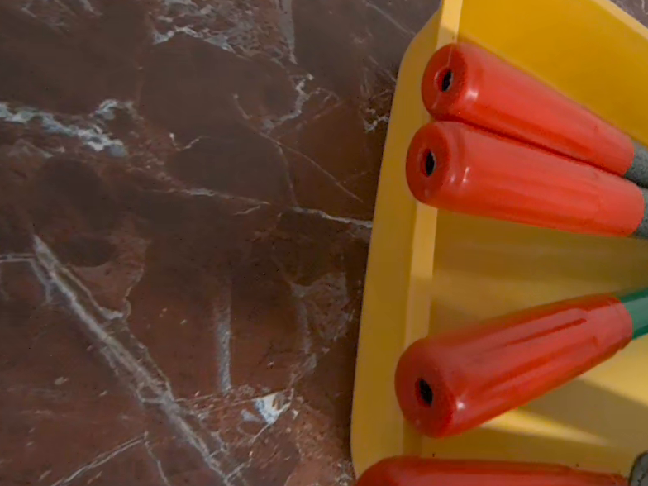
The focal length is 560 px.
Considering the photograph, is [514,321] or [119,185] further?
[119,185]

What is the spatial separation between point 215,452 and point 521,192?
0.13 metres

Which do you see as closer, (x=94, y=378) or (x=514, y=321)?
(x=514, y=321)

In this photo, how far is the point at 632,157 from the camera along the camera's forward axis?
0.22 meters

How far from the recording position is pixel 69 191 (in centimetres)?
21.2

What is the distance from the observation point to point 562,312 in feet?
0.58

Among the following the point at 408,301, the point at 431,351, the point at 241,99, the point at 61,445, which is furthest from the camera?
the point at 241,99

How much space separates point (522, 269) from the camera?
27.9 centimetres

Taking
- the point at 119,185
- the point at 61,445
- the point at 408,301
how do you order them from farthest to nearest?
the point at 119,185 → the point at 61,445 → the point at 408,301

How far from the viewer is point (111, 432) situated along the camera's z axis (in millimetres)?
203

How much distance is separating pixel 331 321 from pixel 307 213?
4.3 cm

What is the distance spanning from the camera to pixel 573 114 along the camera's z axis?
7.64 inches

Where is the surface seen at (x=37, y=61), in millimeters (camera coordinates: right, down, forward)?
(-91, -58, 216)

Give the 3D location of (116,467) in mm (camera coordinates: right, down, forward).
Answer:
(-60, 65, 201)

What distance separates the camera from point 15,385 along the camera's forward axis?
196 millimetres

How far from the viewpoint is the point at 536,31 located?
0.27 metres

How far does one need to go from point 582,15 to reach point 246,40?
0.529 ft

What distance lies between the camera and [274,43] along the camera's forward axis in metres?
0.25

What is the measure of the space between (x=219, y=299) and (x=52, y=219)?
0.06 m

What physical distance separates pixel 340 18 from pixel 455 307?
140mm

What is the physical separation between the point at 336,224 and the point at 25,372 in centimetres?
11.2

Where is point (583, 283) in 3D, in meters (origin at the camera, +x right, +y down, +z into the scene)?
(0.148, 0.022, 0.295)

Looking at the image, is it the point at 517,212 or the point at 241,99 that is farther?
the point at 241,99
